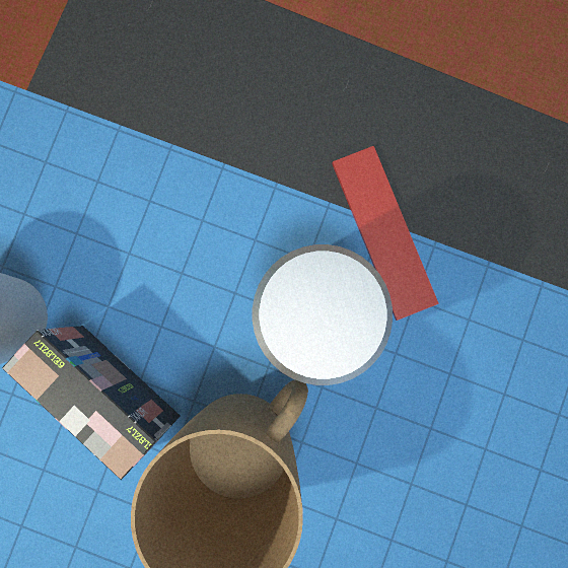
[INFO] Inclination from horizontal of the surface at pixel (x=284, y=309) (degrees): 0°
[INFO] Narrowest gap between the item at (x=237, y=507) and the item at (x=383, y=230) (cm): 9.1 cm
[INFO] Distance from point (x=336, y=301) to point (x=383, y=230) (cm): 12.9 cm
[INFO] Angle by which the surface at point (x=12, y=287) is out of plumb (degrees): 7°
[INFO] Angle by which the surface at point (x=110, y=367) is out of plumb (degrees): 0°
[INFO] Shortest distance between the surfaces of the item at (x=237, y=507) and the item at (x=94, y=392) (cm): 0.8 cm
